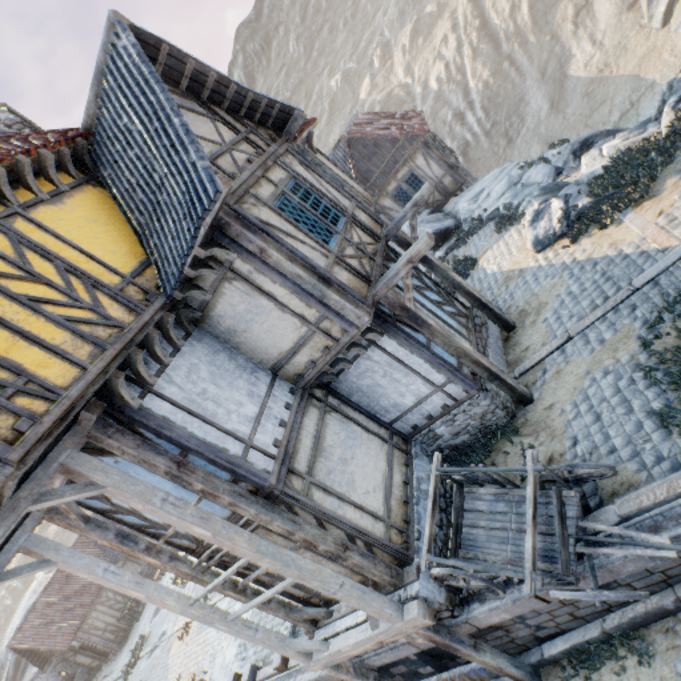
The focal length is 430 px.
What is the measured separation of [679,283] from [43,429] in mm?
9807

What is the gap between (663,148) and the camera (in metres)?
9.80

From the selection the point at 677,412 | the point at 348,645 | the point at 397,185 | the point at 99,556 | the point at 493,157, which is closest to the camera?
the point at 677,412

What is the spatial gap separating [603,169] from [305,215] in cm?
769

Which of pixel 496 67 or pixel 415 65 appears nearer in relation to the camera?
pixel 496 67

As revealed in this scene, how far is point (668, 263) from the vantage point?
7807 mm

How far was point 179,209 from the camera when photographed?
6984 millimetres

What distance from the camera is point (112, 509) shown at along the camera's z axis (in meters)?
7.66

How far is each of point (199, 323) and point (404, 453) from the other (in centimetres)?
519

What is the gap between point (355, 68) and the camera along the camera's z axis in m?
72.4

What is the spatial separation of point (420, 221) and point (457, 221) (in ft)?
6.82

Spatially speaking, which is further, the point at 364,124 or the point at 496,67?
the point at 496,67

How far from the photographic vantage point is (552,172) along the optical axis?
1353cm

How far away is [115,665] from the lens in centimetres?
2568

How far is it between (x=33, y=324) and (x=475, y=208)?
1585 centimetres

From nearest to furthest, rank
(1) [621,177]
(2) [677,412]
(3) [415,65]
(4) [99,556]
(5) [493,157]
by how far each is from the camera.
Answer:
(2) [677,412], (1) [621,177], (4) [99,556], (5) [493,157], (3) [415,65]

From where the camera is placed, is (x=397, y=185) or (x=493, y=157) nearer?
(x=397, y=185)

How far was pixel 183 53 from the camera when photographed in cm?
796

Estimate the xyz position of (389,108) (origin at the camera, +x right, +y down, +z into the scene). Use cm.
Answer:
(650, -3015, 5730)

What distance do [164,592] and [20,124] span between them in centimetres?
1042

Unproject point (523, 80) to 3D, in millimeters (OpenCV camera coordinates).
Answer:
(16952, -23971, 40538)

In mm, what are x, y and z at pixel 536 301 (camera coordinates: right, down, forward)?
(4911, -948, 10651)

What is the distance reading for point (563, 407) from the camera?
798 centimetres
